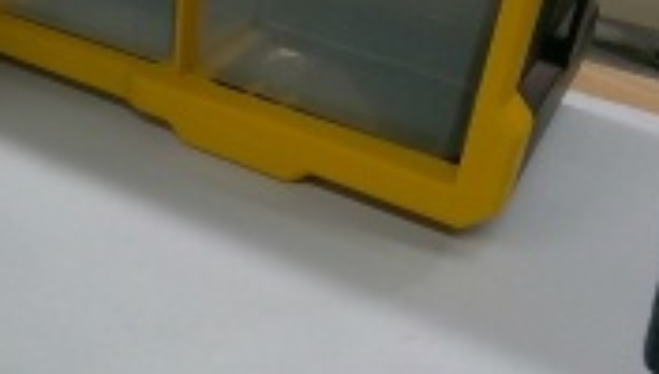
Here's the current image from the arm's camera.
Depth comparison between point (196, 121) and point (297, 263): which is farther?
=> Point (196, 121).
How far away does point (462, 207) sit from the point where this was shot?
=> 11.3 in.
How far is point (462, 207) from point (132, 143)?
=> 5.2 in.
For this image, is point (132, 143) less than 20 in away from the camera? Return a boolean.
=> True
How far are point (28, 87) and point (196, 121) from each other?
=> 3.5 in.
